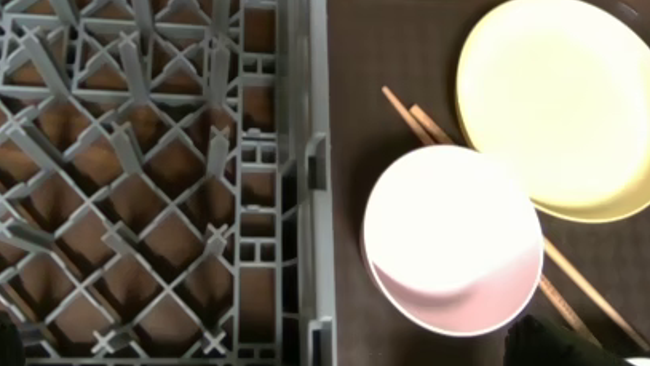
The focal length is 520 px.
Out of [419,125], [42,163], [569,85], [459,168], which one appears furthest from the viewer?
[569,85]

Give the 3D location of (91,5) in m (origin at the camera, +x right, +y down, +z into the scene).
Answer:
(-0.167, -0.127, 0.349)

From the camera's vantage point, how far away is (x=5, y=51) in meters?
0.327

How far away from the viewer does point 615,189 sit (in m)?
0.432

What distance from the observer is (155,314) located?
322mm

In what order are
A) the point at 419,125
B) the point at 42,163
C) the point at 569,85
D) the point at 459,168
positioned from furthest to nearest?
the point at 569,85
the point at 419,125
the point at 459,168
the point at 42,163

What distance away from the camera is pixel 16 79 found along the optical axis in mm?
331

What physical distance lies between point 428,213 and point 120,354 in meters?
0.230

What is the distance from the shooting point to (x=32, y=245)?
0.969 feet

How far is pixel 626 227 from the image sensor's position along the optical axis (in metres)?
0.427

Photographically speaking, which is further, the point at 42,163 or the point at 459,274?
the point at 459,274

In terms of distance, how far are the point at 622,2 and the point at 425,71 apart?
0.673 ft

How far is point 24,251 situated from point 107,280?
5.7cm

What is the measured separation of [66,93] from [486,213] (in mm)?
298

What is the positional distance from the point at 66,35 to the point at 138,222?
0.142 meters

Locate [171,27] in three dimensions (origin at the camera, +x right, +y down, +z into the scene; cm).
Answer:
(-11.1, -11.2, 36.0)

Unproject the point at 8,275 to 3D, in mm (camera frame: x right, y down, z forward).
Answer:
(-195, 58, 299)

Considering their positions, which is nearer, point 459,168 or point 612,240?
point 459,168

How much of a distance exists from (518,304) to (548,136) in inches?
5.97

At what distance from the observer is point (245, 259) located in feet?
1.123

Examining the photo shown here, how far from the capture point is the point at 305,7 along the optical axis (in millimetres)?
309

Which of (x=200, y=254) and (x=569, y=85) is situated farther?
(x=569, y=85)

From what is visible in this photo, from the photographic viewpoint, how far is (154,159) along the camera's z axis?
13.60 inches
